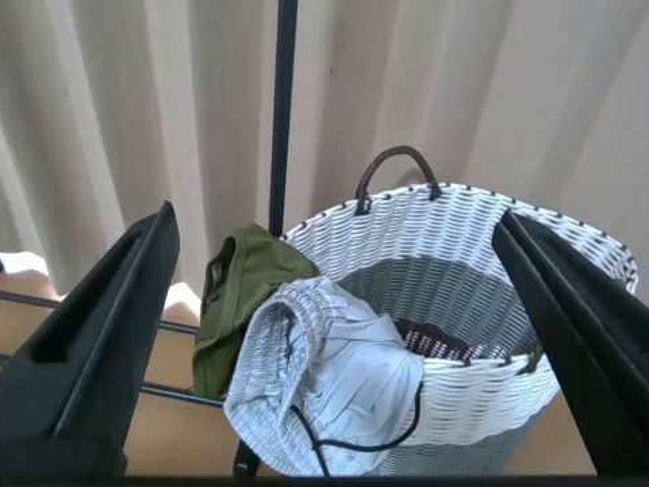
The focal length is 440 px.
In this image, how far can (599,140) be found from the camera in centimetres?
74.6

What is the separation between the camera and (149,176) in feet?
2.718

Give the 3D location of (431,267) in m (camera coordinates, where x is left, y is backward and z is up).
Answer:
(-0.191, -0.792, -0.042)

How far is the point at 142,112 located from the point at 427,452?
0.678m

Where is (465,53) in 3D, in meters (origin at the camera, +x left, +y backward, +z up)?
(-0.211, -0.662, 0.284)

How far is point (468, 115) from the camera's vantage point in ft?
2.361

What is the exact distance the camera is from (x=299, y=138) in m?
0.780

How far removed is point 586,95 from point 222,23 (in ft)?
1.896

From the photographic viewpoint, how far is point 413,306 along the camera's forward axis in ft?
2.743

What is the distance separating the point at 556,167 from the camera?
2.544 feet

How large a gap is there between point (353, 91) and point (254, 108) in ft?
0.572

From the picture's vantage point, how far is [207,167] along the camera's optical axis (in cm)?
84.4

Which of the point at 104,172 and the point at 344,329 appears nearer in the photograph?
the point at 344,329

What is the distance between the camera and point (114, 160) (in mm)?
831

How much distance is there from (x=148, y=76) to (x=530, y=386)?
692 mm

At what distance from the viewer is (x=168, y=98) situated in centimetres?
73.4

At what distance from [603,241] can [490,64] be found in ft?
1.011

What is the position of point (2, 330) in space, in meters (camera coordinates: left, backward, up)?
(0.650, -0.854, -0.176)

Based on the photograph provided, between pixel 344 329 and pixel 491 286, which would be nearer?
pixel 344 329

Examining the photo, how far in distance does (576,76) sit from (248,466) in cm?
80.4

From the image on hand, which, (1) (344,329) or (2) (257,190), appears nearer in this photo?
(1) (344,329)
